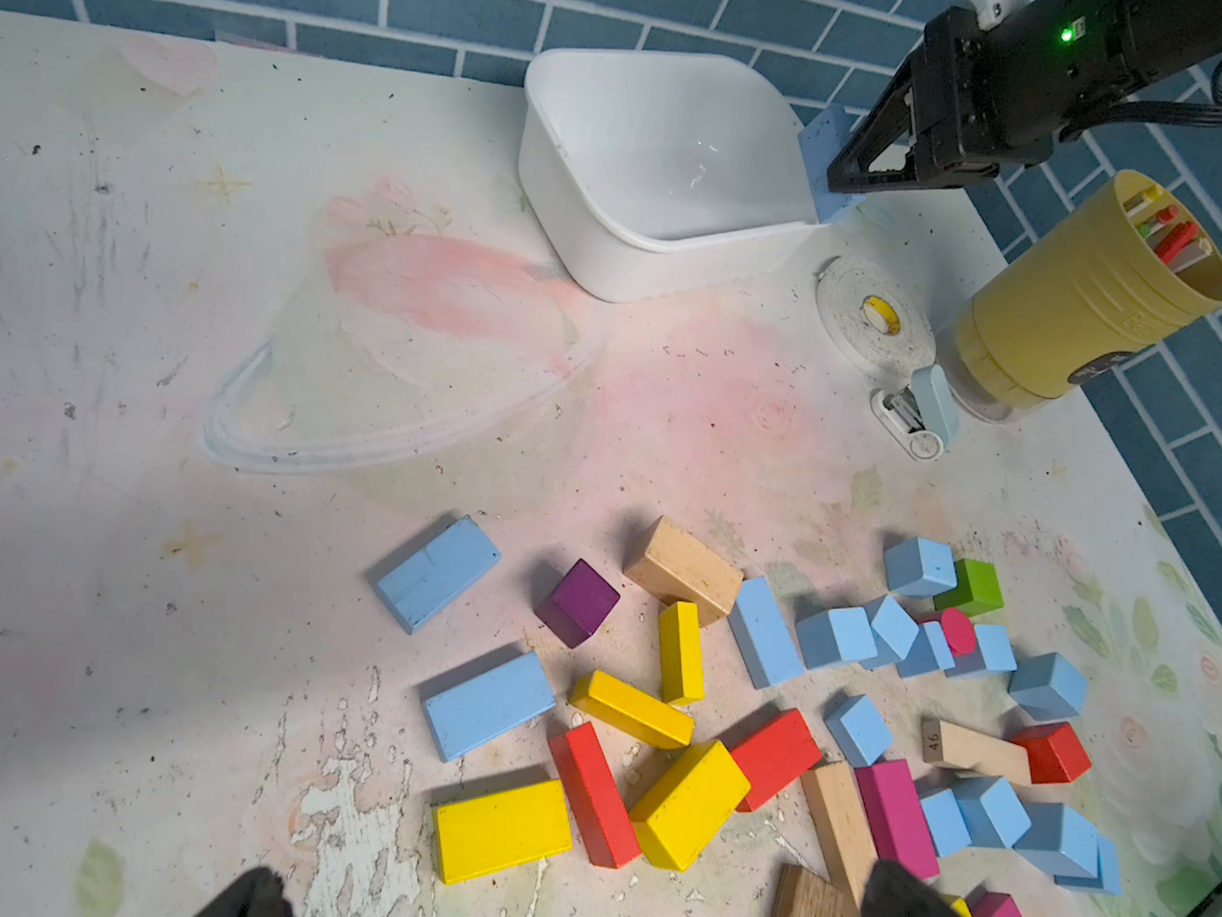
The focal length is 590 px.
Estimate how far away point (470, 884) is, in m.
0.27
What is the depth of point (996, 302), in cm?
47.7
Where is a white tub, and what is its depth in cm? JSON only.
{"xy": [663, 175], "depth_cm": 50.3}
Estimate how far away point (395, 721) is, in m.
0.28
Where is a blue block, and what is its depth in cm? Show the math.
Position in the image: (446, 566)
Opposite edges: (390, 610), (486, 536)
Size in pixels = sqrt((486 - 390)^2 + (610 - 536)^2) = 121 px
Real size ≈ 6.0 cm
Distance = focal length * real size / size in pixels = 590 * 6.0 / 121 = 29.3 cm
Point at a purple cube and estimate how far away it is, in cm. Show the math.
Position in the image: (581, 602)
Opposite edges: (554, 631), (602, 578)
Size in pixels = sqrt((602 - 554)^2 + (631 - 578)^2) = 72 px
Real size ≈ 3.7 cm
Distance = focal length * real size / size in pixels = 590 * 3.7 / 72 = 30.3 cm
